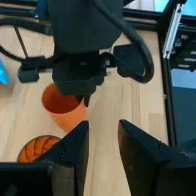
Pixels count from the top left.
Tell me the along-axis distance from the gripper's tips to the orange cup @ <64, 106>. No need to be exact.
25 cm
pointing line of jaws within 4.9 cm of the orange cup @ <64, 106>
no
